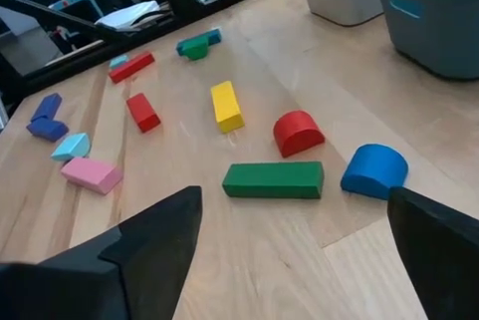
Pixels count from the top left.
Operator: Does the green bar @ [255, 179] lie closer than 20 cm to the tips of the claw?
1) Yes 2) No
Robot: 1)
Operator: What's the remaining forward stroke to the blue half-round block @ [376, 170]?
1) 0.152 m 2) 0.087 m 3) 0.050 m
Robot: 2)
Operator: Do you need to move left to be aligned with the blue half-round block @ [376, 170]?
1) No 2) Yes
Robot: 1)
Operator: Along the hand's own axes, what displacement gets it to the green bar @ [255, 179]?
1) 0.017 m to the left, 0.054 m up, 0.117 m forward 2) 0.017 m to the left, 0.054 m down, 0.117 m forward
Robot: 2)
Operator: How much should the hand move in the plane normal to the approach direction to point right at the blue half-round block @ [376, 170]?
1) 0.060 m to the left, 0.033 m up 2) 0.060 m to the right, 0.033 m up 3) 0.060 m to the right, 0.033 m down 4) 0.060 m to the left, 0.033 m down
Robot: 3)
